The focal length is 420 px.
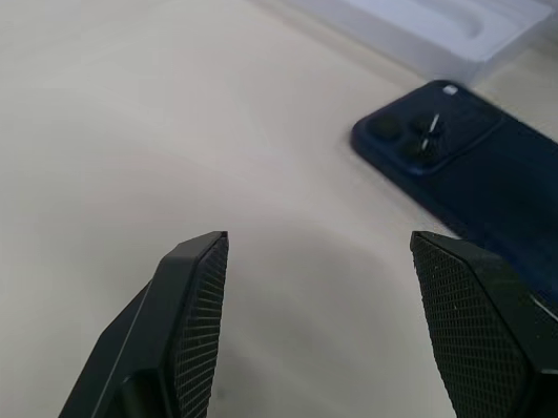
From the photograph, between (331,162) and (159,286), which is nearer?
(159,286)

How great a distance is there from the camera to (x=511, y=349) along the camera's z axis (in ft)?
0.197

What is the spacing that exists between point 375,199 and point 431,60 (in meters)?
0.108

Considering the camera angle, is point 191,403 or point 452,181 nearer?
point 191,403

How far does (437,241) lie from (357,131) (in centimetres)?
10.7

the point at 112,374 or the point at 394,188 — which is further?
the point at 394,188

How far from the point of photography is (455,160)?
18.1cm

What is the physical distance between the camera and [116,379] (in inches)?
2.30

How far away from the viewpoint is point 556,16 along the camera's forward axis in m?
0.274

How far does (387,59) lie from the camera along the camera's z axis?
0.246 meters

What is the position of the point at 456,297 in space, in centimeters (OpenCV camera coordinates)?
(3.3, 1.7, 7.8)

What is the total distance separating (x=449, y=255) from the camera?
3.24 inches

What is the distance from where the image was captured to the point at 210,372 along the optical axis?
8.0 centimetres

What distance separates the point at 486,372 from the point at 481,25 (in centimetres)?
26.0

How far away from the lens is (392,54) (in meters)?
0.247

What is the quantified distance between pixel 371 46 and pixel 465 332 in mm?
218

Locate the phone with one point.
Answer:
(503, 173)

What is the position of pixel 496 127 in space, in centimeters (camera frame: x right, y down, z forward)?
(10.4, -3.9, 19.7)
